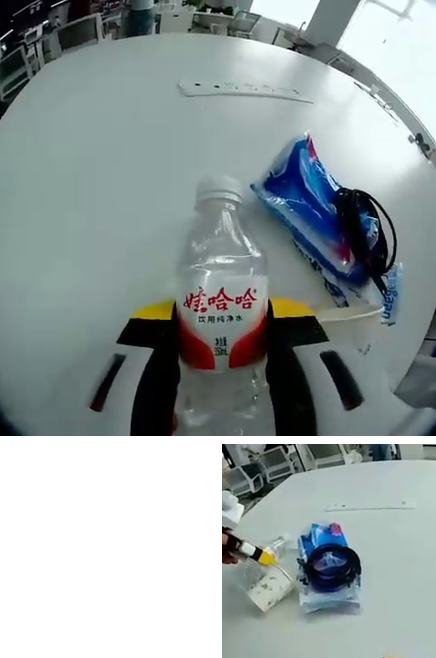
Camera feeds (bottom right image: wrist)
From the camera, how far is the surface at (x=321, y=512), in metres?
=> 0.631 meters.
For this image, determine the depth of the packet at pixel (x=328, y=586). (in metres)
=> 0.336 meters.
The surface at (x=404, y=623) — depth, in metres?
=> 0.266 meters.
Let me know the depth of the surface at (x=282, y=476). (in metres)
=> 2.907 meters.
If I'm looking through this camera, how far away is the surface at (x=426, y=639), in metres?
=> 0.235 meters.
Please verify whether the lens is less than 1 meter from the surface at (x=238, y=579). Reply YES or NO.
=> YES.
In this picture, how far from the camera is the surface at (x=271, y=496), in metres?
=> 0.959 meters.
